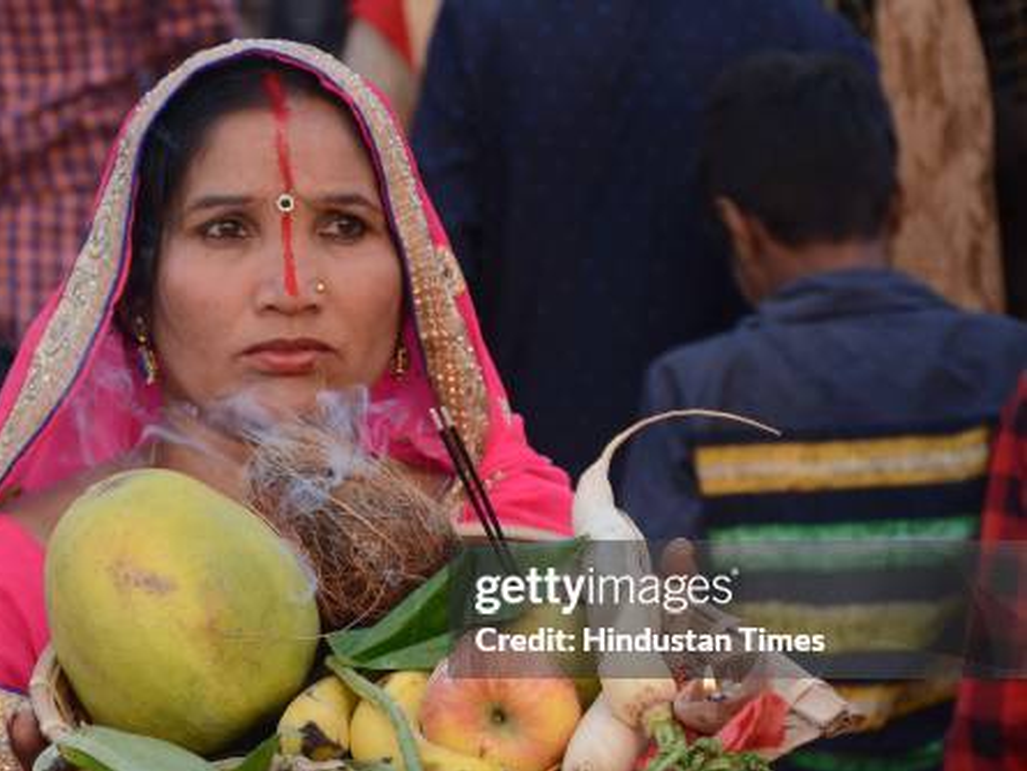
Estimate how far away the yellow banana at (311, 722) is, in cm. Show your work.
Opposite edges: (323, 676), (323, 760)
Actual size ≈ 3.8 cm
Apparent size = 760 - 676 = 84 px
Focal length ≈ 6340 px
Depth = focal length * actual size / apparent size = 6340 * 3.8 / 84 = 286.8 cm
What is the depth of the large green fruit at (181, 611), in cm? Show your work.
Opposite edges: (179, 471), (179, 746)
Actual size ≈ 12.5 cm
Apparent size = 746 - 471 = 275 px
Depth = focal length * actual size / apparent size = 6340 * 12.5 / 275 = 288.2 cm
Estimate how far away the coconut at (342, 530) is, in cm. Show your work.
Opposite edges: (300, 422), (402, 599)
Actual size ≈ 9.4 cm
Apparent size = sqrt((402 - 300)^2 + (599 - 422)^2) = 204 px
Depth = focal length * actual size / apparent size = 6340 * 9.4 / 204 = 292.1 cm
